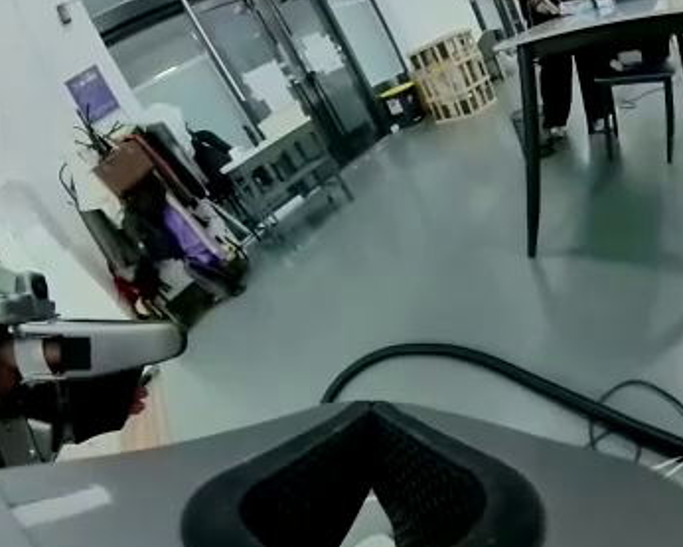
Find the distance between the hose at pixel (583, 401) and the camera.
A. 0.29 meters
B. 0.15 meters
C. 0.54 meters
C
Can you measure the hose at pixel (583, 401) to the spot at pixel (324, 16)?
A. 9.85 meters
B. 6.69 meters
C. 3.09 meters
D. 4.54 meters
D
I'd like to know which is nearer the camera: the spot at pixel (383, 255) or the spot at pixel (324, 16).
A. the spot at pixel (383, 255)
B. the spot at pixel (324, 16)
A
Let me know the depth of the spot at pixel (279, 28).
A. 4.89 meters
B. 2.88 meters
B
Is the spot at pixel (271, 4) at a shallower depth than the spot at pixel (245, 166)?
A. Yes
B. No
B
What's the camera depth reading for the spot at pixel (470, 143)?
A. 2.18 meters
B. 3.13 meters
A
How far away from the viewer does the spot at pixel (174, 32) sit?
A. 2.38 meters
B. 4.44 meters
A
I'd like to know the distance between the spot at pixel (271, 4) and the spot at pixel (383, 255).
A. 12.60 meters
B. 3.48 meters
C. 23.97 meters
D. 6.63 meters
B
